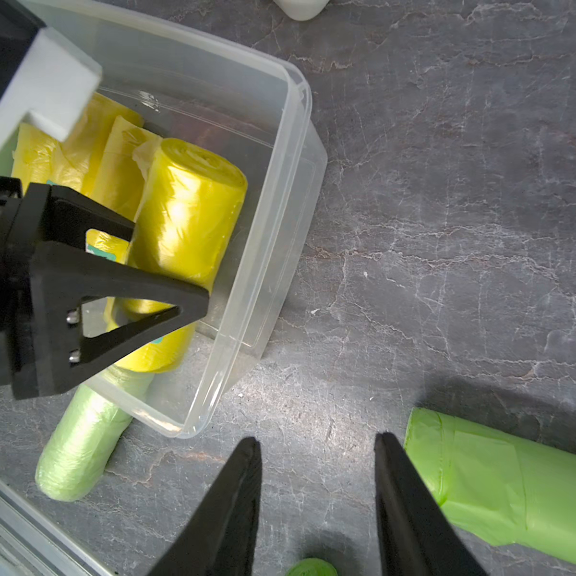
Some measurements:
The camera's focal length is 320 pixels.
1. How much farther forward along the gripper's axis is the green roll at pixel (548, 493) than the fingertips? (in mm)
44
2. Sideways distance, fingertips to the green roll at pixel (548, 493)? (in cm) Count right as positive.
12.3
